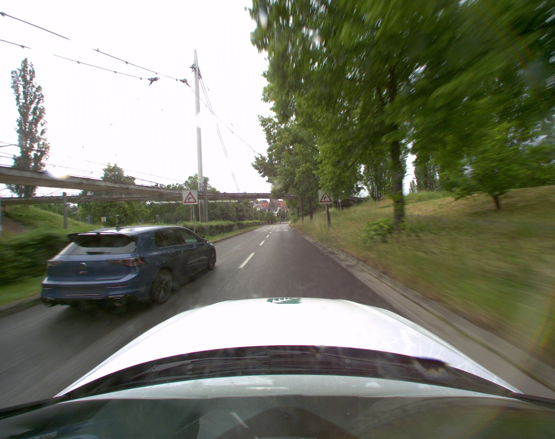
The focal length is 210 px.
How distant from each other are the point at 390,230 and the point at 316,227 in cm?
871

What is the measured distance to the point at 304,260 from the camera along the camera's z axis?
7.34 m

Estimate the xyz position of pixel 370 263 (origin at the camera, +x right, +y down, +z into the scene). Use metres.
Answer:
(2.49, 1.16, 5.55)

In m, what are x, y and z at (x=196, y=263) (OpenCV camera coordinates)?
(-2.10, 1.11, 5.43)

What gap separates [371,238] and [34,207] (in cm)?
5740

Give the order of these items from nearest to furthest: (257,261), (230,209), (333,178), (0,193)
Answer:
(257,261) → (333,178) → (0,193) → (230,209)

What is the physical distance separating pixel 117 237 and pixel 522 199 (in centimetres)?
1708

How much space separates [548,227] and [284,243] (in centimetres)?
1022

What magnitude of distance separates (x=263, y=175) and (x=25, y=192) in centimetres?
4556

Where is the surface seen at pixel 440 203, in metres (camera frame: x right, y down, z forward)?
(13.24, -1.25, 16.62)

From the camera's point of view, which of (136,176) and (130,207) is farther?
(130,207)

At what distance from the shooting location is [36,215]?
35651mm

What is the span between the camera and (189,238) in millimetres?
5329

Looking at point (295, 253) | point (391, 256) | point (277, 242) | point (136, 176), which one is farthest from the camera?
point (136, 176)

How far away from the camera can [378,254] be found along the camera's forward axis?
5.14m

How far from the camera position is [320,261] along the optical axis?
7.26 metres

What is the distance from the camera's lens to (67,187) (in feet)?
49.8

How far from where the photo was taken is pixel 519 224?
4.64 meters

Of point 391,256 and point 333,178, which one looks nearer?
point 391,256

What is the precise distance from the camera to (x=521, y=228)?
4318 mm

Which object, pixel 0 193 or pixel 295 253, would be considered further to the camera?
pixel 0 193

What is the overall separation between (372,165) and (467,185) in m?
6.81

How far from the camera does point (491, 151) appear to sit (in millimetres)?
9167
